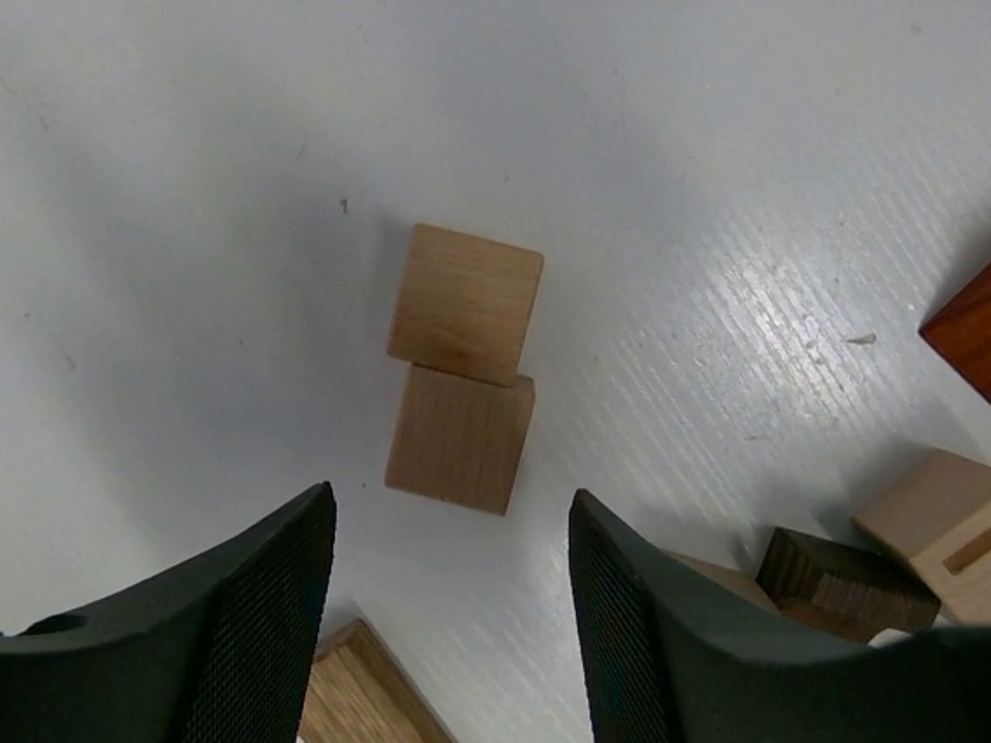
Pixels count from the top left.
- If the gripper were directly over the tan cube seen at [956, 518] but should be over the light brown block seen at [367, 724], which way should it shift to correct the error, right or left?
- Left.
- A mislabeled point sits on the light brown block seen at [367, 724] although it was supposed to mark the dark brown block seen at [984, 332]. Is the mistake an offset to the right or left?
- Left.
